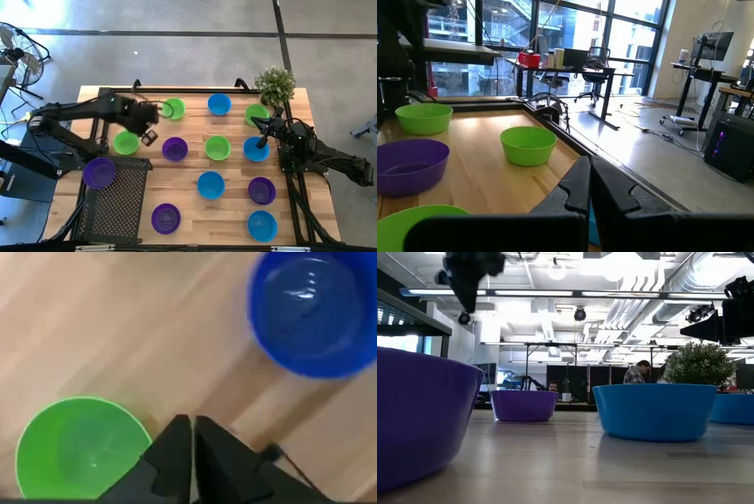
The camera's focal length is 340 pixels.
<question>Is the blue bowl at (327, 298) less than 30 cm away from the gripper tips or not?
1) No
2) Yes</question>
<answer>2) Yes</answer>
<question>Is the green bowl at (81, 449) left or right of the gripper, and by how much?
1) 9.0 cm to the left
2) 9.0 cm to the right</question>
<answer>1) 9.0 cm to the left</answer>
<question>What's the forward offset of the green bowl at (81, 449) from the fingertips along the tool axis?
1) 8.0 cm
2) 17.6 cm</question>
<answer>2) 17.6 cm</answer>
